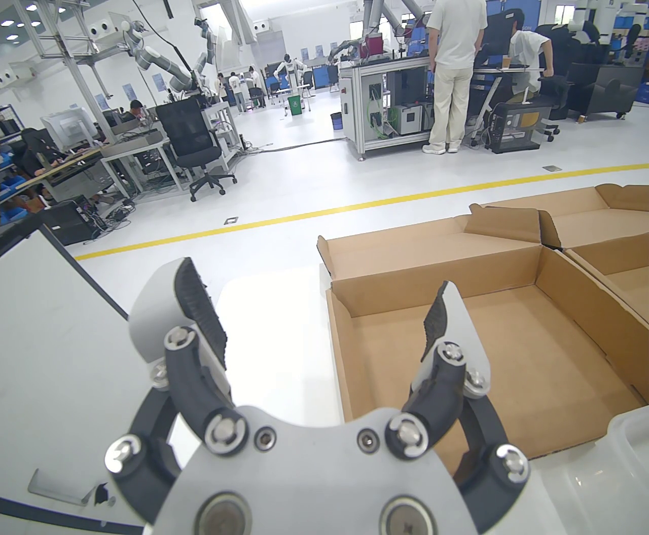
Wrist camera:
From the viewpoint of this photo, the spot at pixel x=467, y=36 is 1.9 meters away.
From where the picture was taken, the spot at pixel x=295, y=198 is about 2.4 meters away.
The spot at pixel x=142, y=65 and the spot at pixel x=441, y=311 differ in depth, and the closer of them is the spot at pixel x=441, y=311.
